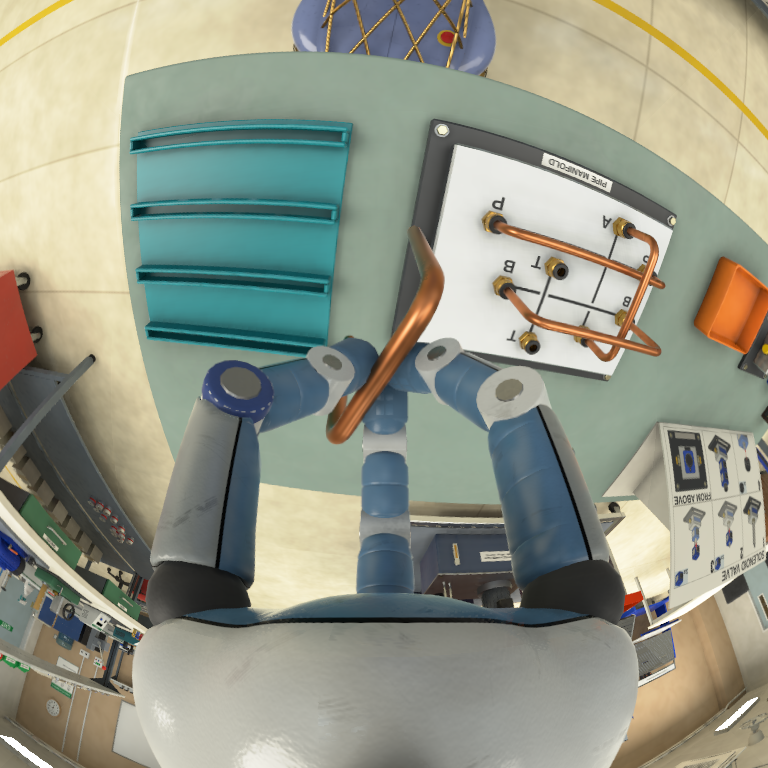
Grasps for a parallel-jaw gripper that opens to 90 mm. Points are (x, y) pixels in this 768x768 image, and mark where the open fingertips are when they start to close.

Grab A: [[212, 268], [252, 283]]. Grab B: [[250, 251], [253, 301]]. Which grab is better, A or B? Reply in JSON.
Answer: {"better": "B", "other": "too_narrow"}

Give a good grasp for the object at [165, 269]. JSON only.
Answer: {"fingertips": [[226, 256], [227, 293]]}

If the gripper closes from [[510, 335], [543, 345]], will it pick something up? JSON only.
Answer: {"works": true}

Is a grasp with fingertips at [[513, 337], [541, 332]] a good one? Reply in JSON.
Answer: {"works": false, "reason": "blocked"}

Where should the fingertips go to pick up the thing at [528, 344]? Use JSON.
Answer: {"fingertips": [[513, 342], [541, 338]]}

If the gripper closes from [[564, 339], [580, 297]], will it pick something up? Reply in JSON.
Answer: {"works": true}

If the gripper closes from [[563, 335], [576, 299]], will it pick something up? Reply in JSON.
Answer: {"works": true}

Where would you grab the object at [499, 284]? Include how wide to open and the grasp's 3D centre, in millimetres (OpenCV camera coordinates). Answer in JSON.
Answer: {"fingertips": [[568, 348], [592, 292]], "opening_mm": 55, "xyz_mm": [168, -54, 262]}

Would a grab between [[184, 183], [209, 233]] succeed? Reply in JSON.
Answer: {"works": true}

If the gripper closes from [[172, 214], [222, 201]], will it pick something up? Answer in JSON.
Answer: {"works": false, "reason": "too_narrow"}

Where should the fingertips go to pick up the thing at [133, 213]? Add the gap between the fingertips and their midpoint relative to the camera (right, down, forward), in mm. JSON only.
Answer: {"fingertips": [[226, 186], [226, 227]], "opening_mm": 40, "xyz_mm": [-147, -165, 273]}

